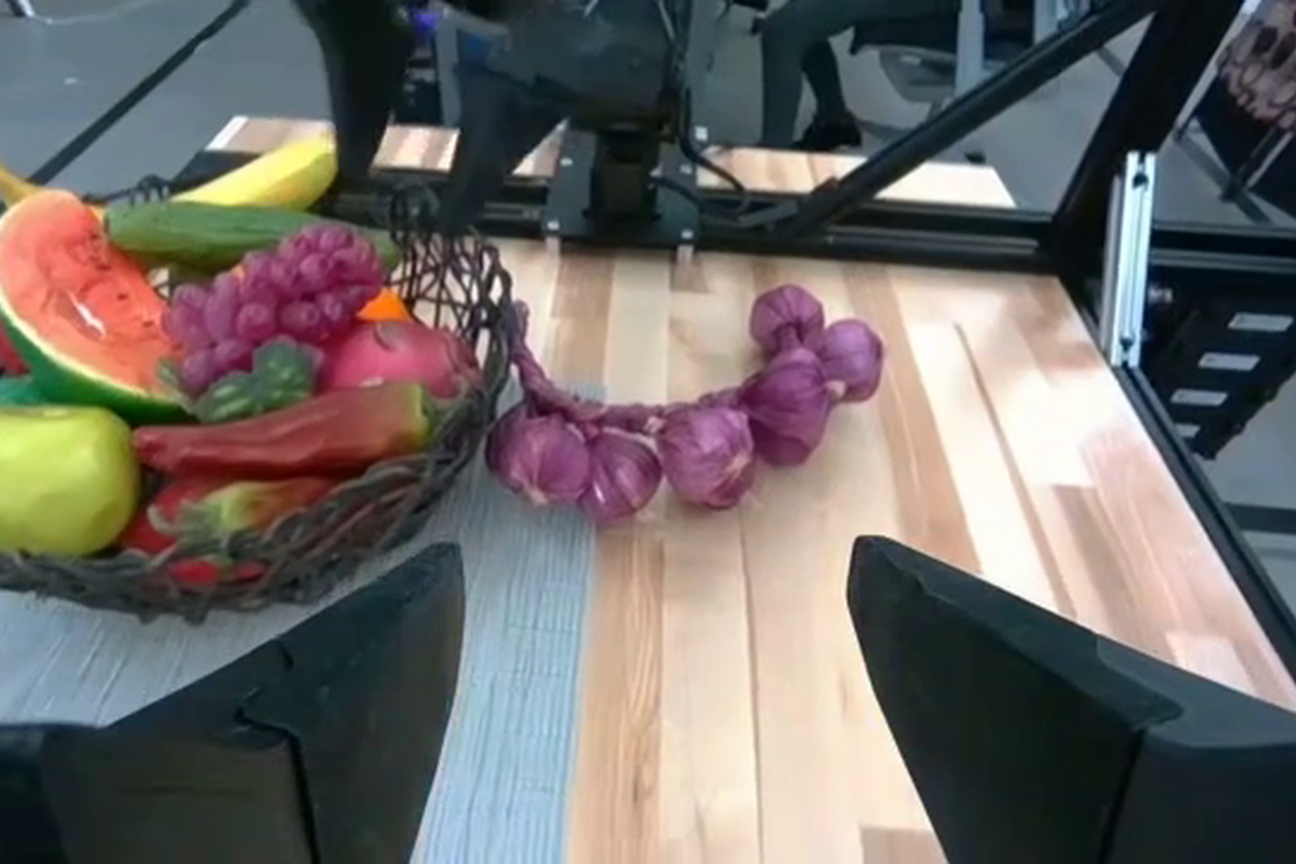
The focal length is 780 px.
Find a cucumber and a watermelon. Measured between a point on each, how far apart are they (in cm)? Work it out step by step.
Cucumber: at (198, 236), depth: about 40.3 cm
Watermelon: at (75, 298), depth: about 36.3 cm
Difference in the image plane: about 5.5 cm
Depth difference = 40.3 - 36.3 = 4.0 cm
Distance = sqrt(difference in the image plane^2 + depth difference^2) = sqrt(5.5^2 + 4.0^2) = 6.8 cm
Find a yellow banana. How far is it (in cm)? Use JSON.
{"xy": [286, 178], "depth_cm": 46.5}
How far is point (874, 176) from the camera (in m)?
0.61
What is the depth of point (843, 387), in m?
0.46
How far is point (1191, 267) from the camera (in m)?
0.64
